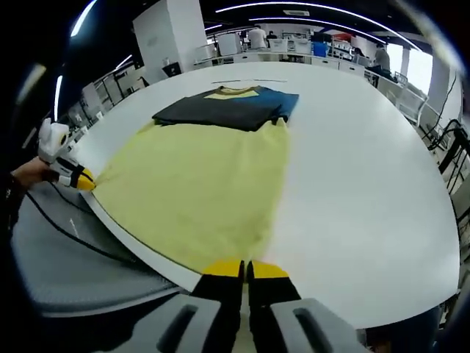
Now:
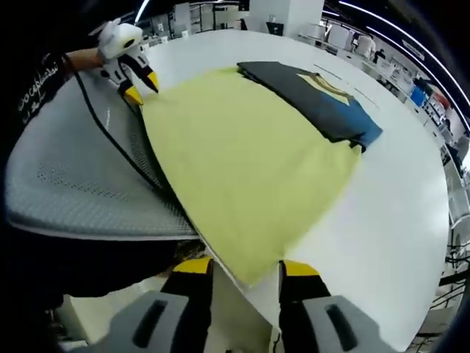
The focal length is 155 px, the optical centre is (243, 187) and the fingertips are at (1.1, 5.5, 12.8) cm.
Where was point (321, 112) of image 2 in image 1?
[235, 114]
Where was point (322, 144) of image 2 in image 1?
[247, 137]
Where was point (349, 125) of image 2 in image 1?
[264, 108]
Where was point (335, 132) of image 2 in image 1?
[253, 121]
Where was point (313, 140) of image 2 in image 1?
[238, 139]
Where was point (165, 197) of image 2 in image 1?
[137, 265]
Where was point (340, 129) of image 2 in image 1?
[257, 116]
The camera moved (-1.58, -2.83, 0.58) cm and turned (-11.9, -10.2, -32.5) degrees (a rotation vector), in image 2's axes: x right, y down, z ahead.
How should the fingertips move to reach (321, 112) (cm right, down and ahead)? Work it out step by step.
In image 1: (235, 114)
Lens distortion: too large to triangulate
Depth ≈ 21.1 cm
Right of the camera ≈ 12.9 cm
Down from the camera ≈ -12.5 cm
Offset = (right, down, depth) - fingertips = (12.9, -12.5, 21.1) - (1.1, 5.5, 12.8) = (11.8, -18.0, 8.3) cm
Would closing now pinch that exact spot? no
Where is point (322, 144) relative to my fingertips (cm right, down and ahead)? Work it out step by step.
In image 1: (247, 137)
Lens distortion: too large to triangulate
Depth ≈ 18.3 cm
Right of the camera ≈ 10.5 cm
Down from the camera ≈ -5.8 cm
Offset = (right, down, depth) - fingertips = (10.5, -5.8, 18.3) - (1.1, 5.5, 12.8) = (9.4, -11.3, 5.5) cm
Would closing now pinch that exact spot? no
